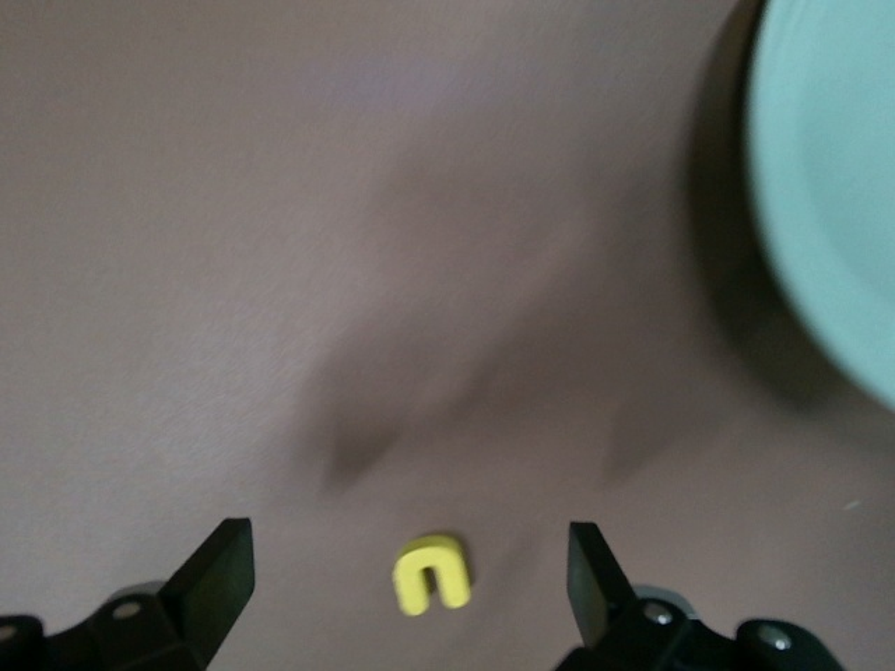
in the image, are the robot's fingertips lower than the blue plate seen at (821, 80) Yes.
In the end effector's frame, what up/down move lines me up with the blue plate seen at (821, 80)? Shift 5.4 in up.
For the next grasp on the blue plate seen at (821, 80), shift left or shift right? For the blue plate seen at (821, 80), it's right.
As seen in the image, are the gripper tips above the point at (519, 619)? Yes.
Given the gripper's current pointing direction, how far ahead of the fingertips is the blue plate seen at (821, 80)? Roughly 0.5 in.
